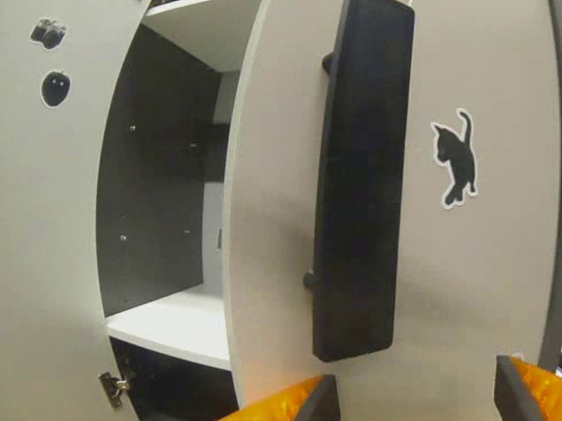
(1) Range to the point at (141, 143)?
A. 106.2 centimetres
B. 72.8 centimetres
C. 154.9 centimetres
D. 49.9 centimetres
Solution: D
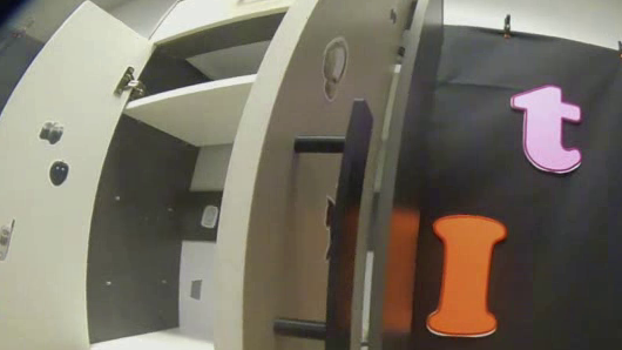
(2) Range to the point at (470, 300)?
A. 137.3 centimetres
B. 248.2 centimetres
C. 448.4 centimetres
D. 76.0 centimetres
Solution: D
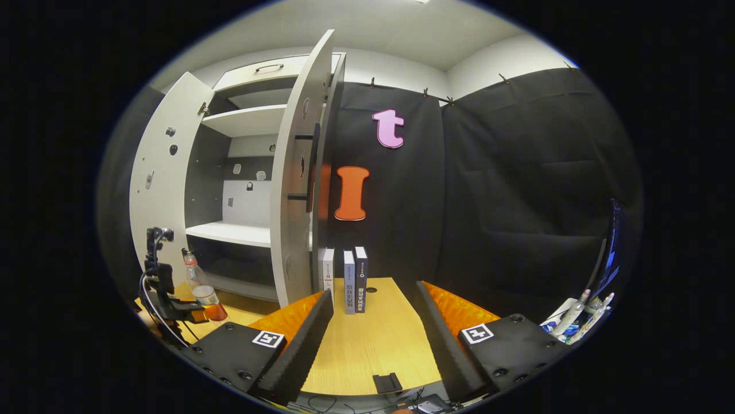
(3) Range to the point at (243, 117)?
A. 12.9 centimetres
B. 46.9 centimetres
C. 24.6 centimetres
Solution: B
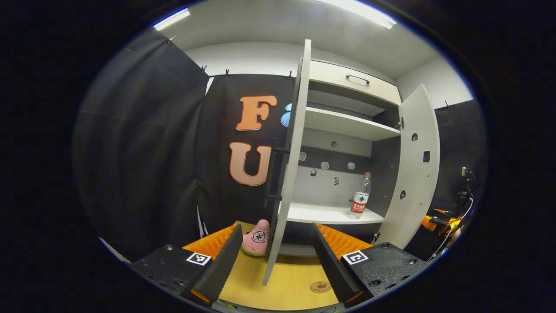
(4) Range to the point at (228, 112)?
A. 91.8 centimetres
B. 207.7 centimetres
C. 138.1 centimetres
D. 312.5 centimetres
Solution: A
